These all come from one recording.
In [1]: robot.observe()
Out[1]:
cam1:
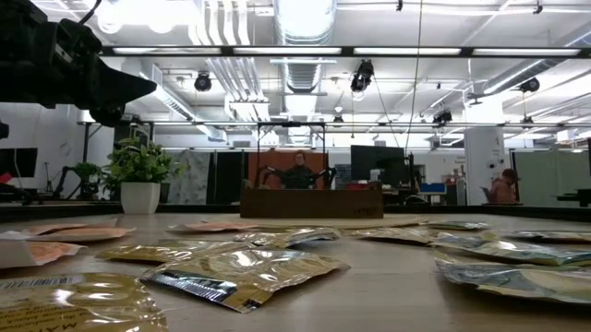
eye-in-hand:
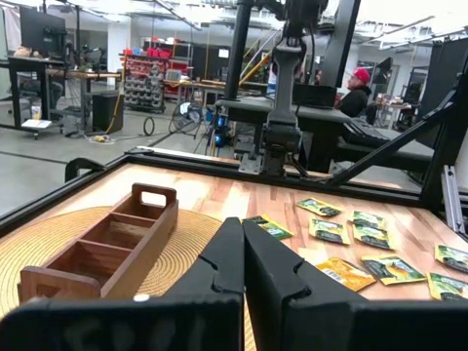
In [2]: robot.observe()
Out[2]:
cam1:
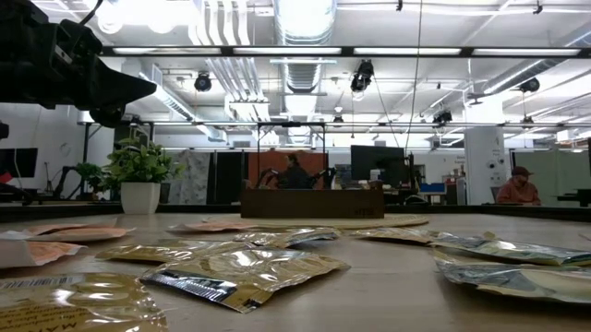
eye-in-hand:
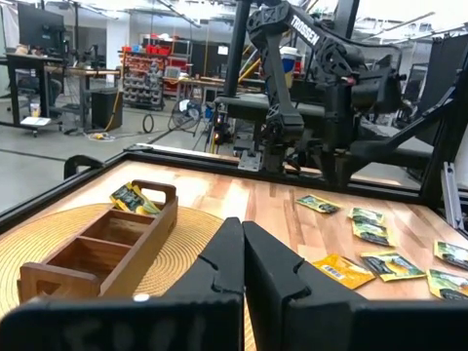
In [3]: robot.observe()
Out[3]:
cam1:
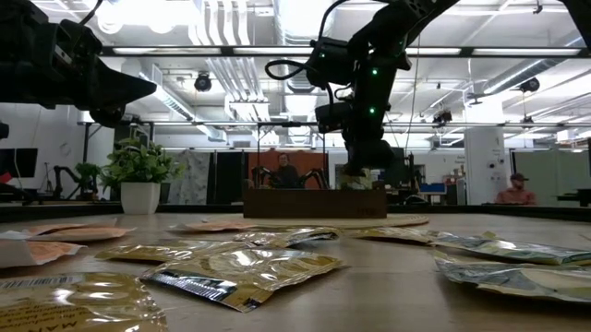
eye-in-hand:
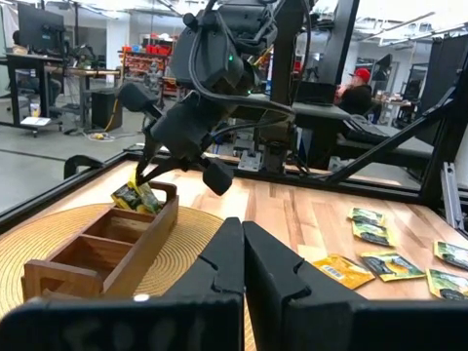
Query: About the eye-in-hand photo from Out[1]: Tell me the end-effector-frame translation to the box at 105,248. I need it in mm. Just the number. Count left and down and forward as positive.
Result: (134, 137, 206)
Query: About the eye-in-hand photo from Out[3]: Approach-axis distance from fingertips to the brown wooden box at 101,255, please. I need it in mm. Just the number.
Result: 210
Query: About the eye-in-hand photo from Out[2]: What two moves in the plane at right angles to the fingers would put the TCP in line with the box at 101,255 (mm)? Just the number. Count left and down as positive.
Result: (141, 150)
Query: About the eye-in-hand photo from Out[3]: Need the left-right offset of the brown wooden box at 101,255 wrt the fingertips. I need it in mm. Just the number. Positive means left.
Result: 141
